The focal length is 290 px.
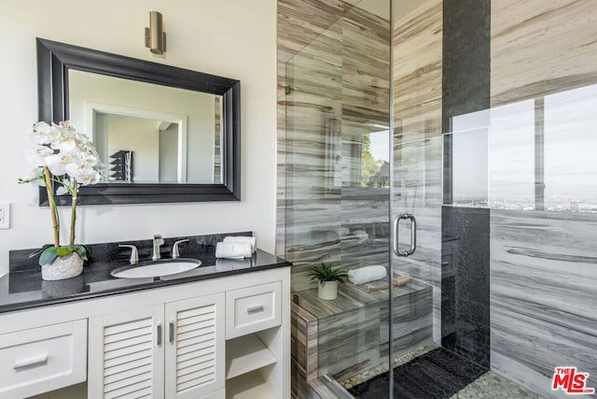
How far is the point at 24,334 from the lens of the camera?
3.00ft

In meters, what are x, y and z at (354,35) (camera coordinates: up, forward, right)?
(1.17, 2.09, 0.40)

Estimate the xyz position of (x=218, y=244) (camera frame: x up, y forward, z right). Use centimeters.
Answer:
(-23, 152, -41)

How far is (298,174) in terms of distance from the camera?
2051mm

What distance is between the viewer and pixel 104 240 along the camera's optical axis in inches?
57.0

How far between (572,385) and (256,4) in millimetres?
2885

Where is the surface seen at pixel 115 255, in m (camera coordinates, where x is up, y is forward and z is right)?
(-0.28, 1.46, -0.92)

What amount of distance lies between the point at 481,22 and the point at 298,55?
1235 millimetres

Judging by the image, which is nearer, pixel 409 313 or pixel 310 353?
pixel 310 353

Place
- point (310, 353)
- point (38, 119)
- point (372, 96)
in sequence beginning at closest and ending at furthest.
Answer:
point (38, 119) → point (310, 353) → point (372, 96)

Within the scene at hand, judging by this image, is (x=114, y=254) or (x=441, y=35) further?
(x=441, y=35)

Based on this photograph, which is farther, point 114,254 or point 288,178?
point 288,178

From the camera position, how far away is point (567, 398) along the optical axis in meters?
1.57

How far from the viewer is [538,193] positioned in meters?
1.72

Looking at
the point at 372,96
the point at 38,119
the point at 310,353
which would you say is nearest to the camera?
the point at 38,119

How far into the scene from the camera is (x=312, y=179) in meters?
2.06

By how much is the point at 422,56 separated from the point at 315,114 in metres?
1.03

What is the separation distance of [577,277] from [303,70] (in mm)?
2019

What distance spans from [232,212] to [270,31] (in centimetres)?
123

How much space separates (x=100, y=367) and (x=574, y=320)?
7.36 feet

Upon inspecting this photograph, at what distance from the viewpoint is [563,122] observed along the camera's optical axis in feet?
5.27

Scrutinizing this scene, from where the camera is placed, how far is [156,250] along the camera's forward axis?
1.51 m

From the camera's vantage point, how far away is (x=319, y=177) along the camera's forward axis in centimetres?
206
